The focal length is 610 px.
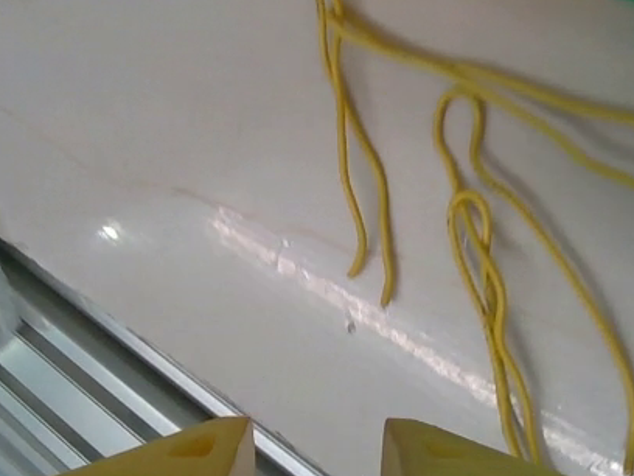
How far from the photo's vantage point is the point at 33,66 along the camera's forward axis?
0.845 ft

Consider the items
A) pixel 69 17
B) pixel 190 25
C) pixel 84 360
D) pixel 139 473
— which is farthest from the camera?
pixel 84 360

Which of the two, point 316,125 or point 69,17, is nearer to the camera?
point 316,125

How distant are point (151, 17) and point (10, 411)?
19.9 centimetres

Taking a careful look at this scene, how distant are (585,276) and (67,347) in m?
0.215

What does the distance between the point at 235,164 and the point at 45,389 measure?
0.149m

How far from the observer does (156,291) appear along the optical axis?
24.5 centimetres

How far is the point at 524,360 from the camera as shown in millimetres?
189

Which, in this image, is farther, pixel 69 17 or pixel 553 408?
pixel 69 17

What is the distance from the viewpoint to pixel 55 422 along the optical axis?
28.2 cm

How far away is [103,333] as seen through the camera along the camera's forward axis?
0.263m

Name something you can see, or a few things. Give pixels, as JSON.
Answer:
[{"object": "yellow cables", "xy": [484, 213]}]

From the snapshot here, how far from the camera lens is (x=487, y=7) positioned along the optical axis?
0.181 m

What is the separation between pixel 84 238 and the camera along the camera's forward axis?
0.257 meters

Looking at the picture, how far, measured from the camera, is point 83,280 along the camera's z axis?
261 mm

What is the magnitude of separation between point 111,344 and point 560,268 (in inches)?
7.22

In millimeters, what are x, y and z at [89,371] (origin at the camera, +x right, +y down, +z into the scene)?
(-101, 59, 269)

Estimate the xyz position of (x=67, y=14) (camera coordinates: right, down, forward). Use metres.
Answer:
(-0.102, -0.092, 0.247)
